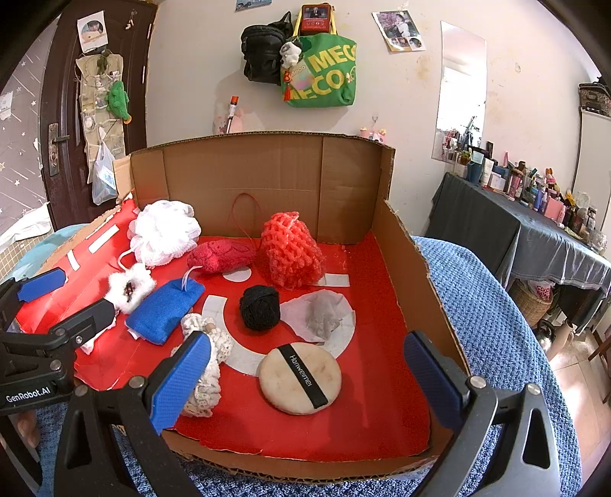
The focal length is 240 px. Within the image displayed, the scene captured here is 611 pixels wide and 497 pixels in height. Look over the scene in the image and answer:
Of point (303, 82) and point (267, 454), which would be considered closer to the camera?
point (267, 454)

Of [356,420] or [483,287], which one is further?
[483,287]

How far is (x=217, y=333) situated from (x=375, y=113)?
1181 mm

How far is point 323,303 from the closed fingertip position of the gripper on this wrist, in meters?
0.065

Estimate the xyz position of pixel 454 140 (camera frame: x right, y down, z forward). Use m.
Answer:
(0.782, -0.657, 0.923)

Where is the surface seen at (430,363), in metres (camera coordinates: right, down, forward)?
(0.049, 0.038, 0.077)

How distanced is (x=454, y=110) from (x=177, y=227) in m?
1.330

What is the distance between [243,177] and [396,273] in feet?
0.665

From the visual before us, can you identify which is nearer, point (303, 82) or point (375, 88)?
point (303, 82)

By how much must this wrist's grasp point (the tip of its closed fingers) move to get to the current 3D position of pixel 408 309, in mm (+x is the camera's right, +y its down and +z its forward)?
(72, -5, 25)

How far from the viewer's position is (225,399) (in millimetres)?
128

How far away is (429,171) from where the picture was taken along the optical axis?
105.0cm

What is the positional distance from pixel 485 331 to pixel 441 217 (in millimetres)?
1051

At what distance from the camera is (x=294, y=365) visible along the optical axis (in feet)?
0.474

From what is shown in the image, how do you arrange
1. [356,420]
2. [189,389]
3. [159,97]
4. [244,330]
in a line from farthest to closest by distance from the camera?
[159,97] > [244,330] > [356,420] > [189,389]

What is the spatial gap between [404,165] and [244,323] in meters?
1.189

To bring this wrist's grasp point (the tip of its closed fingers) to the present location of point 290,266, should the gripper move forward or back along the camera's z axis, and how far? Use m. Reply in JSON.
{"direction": "forward", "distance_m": 0.079}

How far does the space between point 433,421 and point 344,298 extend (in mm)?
121

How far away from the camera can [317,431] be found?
114mm

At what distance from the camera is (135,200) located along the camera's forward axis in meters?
0.276

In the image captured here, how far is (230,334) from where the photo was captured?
0.173 m

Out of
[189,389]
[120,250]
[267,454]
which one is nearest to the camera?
[189,389]

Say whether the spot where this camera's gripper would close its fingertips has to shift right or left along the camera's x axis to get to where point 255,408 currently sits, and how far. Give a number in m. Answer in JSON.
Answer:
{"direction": "left", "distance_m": 0.033}

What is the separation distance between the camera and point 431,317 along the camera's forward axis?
0.119 metres

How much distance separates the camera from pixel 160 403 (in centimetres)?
5.7

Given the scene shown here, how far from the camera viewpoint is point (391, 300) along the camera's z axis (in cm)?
18.5

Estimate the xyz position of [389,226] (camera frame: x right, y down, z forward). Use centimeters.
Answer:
(8.0, -3.7, 21.4)
